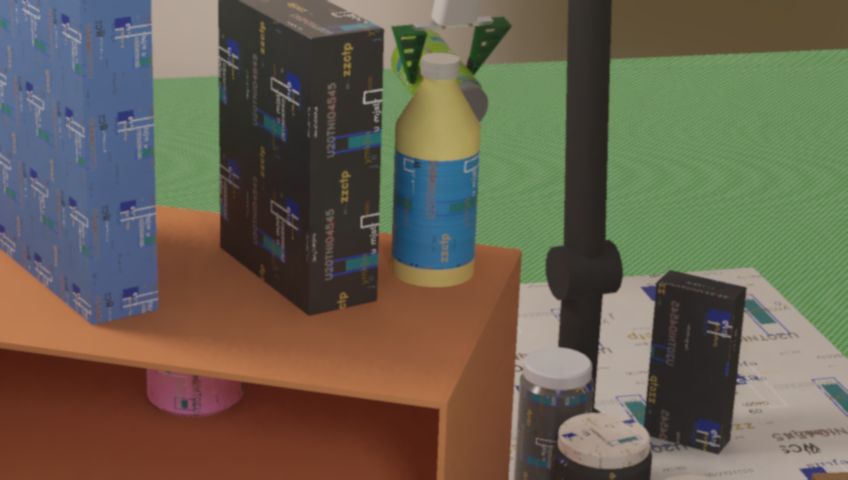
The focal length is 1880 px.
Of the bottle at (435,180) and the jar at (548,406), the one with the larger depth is the jar.
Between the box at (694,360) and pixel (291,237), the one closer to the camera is pixel (291,237).
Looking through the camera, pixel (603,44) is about 6 ft away.
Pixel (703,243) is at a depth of 16 ft.
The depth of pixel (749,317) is 7 ft.
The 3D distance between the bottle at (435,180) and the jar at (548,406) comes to 1 ft.
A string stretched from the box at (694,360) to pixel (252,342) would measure 2 ft.
